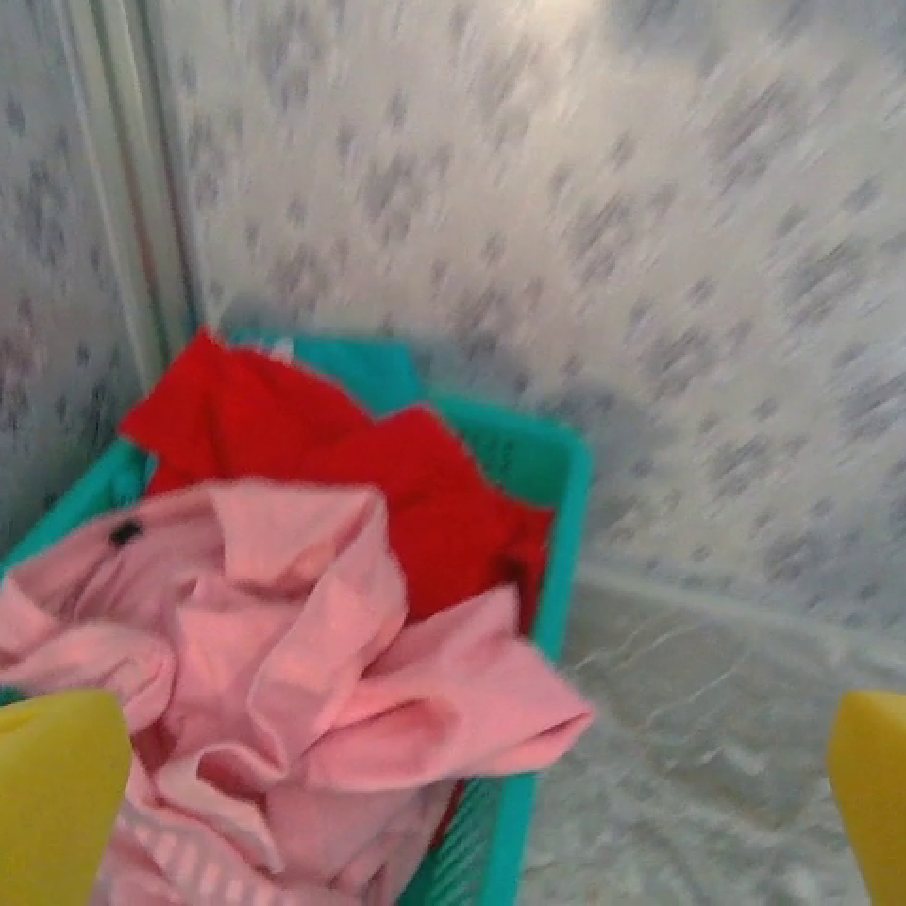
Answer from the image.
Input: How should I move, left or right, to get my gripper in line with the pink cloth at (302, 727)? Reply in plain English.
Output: To center on the pink cloth, the arm must translate left.
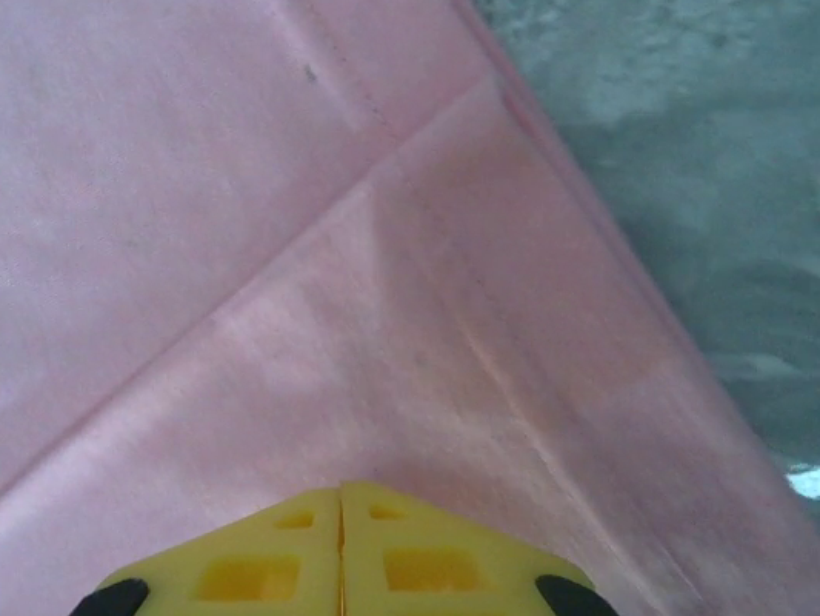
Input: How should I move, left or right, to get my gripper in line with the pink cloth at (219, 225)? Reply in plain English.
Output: To center on the pink cloth, the arm must translate left.
